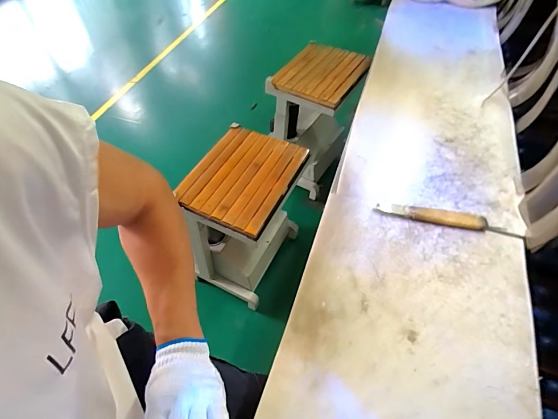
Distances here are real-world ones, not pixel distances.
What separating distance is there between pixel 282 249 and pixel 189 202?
55.0cm

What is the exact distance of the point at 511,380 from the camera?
430mm

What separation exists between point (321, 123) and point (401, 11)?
0.553m

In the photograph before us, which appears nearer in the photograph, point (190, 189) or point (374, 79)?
point (374, 79)

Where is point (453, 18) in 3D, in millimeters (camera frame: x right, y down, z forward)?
(498, -554, 1033)

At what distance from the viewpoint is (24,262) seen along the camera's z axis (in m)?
0.234

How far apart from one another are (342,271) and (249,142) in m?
0.675

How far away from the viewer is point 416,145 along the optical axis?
70.1 centimetres

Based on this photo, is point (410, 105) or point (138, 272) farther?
point (410, 105)

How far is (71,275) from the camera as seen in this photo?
12.01 inches

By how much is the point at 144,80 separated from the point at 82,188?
2.145 m

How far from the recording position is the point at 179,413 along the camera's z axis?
341 millimetres

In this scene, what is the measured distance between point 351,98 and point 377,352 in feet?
4.020

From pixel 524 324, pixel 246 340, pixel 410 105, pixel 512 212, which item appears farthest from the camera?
pixel 246 340

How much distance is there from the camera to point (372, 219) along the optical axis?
1.904ft

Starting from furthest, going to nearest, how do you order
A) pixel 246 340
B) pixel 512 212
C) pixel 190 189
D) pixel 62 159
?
pixel 246 340
pixel 190 189
pixel 512 212
pixel 62 159

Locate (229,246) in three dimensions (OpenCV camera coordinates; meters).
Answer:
(-0.173, 0.128, 1.136)

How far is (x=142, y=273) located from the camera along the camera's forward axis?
1.468 ft

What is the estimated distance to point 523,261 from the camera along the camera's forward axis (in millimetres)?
537

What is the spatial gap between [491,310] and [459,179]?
253 mm

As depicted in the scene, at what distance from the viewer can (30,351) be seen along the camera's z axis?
231 millimetres

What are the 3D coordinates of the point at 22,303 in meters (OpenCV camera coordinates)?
(-0.191, 0.070, 0.230)

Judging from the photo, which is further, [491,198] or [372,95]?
[372,95]
